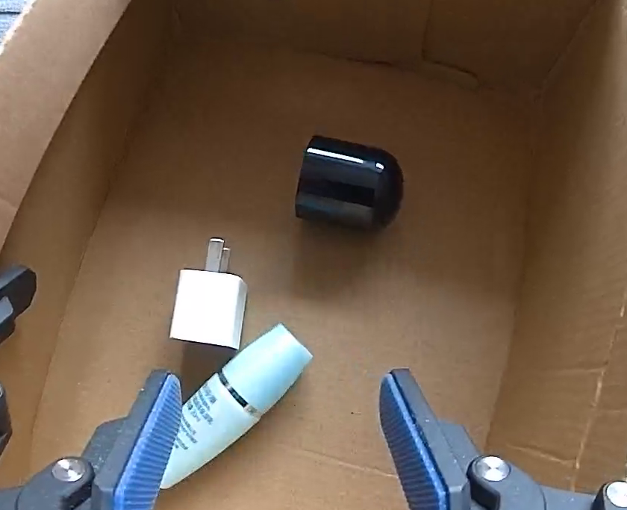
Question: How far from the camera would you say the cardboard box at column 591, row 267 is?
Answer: 14.0 centimeters

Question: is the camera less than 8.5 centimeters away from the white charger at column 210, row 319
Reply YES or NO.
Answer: NO

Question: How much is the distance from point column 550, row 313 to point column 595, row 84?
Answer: 9.6 centimeters

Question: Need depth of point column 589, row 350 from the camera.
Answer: 12.7 centimeters

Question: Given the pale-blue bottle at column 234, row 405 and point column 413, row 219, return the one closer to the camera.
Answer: the pale-blue bottle at column 234, row 405

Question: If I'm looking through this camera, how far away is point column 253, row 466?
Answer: 18.8 centimeters

